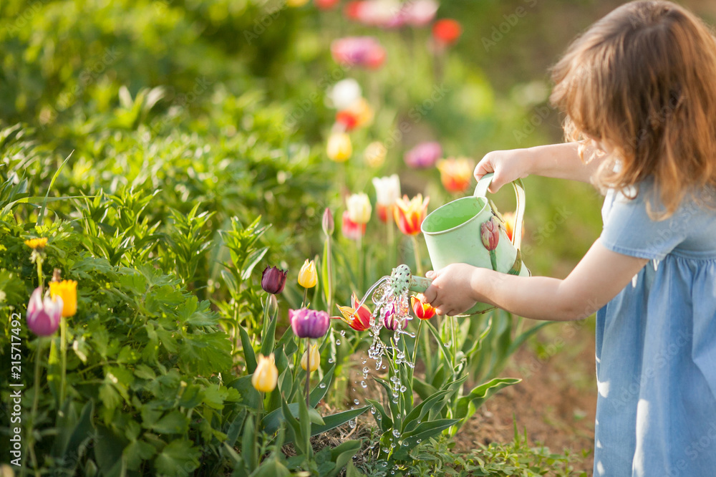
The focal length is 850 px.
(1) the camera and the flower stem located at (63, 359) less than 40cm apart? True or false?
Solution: false
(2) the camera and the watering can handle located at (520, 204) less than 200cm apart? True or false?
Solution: true
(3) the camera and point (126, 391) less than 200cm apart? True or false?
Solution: true
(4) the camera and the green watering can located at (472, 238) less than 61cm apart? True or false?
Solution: false
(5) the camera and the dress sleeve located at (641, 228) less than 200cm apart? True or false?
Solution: true
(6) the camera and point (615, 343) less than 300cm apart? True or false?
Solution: true
